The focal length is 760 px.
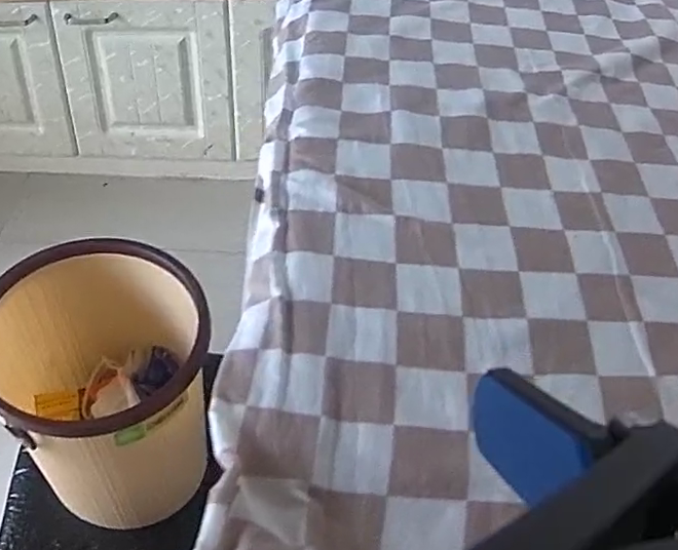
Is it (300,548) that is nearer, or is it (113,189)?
(300,548)

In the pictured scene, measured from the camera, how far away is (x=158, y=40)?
136.7cm

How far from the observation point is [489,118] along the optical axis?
0.57 m

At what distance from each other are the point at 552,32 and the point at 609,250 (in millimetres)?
287

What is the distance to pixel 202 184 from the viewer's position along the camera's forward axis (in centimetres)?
162.2

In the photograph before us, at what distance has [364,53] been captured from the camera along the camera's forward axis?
630 mm

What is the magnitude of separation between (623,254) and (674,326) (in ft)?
0.21

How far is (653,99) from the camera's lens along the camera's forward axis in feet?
2.00

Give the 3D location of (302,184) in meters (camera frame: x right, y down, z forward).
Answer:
(-0.024, -0.060, 0.506)

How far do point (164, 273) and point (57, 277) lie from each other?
0.408 ft

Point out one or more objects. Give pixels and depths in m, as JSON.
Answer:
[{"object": "brown-and-white checked cloth", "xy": [575, 132], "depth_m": 0.566}]

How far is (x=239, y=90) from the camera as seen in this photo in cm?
145.6

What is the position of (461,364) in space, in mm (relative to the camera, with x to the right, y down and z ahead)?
(67, 49, 411)

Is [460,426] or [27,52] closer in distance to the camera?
[460,426]

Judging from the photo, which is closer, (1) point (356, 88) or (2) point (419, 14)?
(1) point (356, 88)

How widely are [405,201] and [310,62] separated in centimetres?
18.3

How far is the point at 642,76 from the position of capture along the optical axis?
2.075 feet

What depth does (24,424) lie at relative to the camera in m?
0.63
